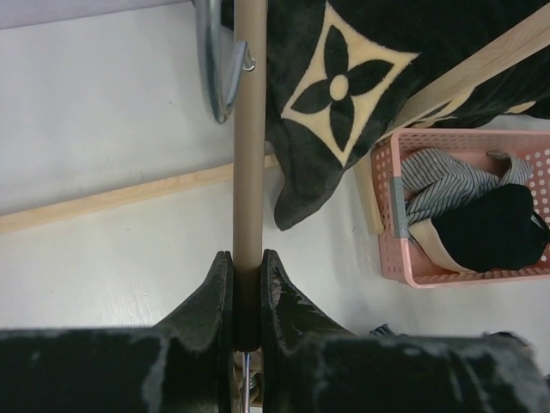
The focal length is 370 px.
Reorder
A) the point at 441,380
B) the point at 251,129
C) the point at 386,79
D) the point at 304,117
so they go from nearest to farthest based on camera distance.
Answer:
1. the point at 441,380
2. the point at 251,129
3. the point at 386,79
4. the point at 304,117

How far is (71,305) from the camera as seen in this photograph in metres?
0.446

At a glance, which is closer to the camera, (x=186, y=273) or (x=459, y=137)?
(x=186, y=273)

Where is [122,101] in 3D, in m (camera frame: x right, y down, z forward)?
(-0.210, -0.143, 0.497)

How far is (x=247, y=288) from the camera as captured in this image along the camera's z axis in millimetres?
99

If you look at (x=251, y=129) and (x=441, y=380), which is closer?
(x=441, y=380)

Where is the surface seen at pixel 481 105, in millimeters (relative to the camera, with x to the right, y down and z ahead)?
(264, -129, 488)

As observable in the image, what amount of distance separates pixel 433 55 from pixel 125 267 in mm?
431

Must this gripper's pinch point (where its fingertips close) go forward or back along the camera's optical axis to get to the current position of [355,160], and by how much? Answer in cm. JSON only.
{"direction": "forward", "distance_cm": 27.8}

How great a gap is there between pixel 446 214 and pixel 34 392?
1.824 ft

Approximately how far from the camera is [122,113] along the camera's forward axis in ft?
1.623

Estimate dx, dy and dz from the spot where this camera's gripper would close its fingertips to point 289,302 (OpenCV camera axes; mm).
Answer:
(14, 4, -60)

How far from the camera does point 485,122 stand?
585mm

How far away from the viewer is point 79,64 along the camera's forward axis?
0.489m

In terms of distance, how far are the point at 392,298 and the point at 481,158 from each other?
0.276 m

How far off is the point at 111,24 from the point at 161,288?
37.3cm

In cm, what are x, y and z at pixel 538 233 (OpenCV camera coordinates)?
(38.3, 4.0, 55.9)

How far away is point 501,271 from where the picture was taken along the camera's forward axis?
1.746 feet

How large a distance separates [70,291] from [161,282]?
0.113 meters

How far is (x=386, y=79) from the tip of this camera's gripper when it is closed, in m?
0.299

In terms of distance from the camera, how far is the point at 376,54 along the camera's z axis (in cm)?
37.2

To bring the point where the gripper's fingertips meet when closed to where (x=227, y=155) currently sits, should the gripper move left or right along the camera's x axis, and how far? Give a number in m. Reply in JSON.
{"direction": "left", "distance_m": 0.058}

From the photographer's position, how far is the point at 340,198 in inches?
21.83

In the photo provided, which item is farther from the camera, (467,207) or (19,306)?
(467,207)

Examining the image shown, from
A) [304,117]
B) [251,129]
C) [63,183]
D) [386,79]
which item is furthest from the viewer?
[63,183]

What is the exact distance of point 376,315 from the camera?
543mm

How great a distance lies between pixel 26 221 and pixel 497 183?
636 mm
